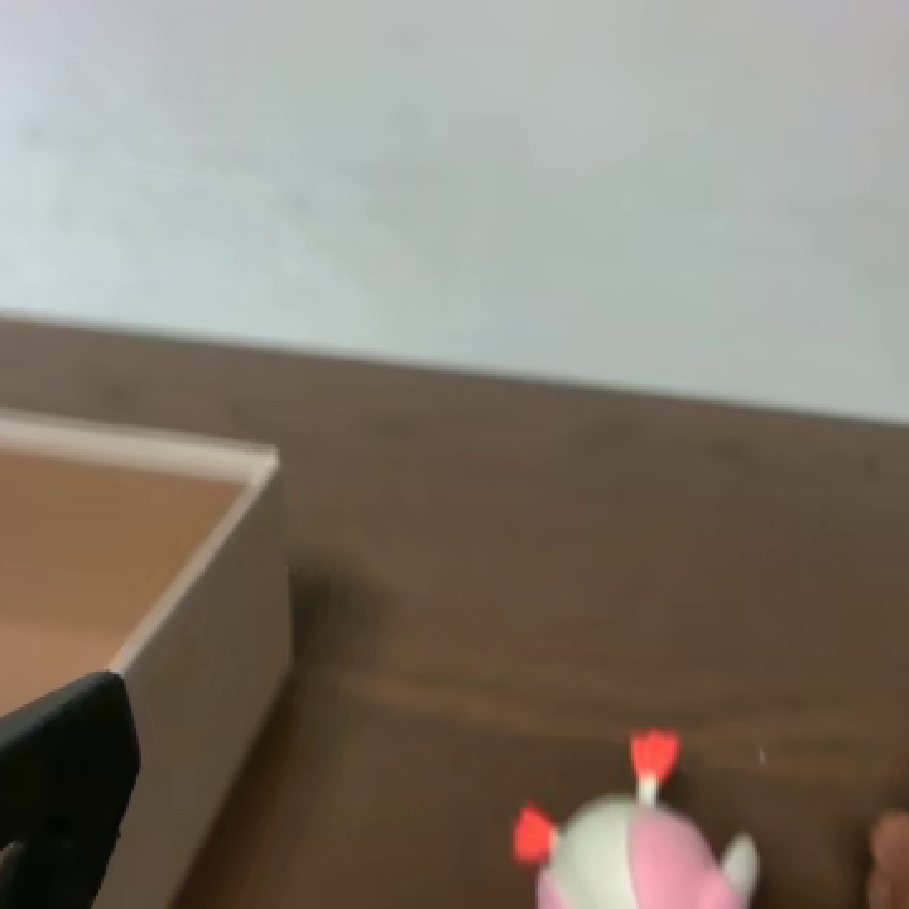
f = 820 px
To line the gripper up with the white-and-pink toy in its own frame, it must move 128 millimeters down.
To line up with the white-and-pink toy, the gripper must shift right.
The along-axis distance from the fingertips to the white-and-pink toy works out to 89 millimeters.
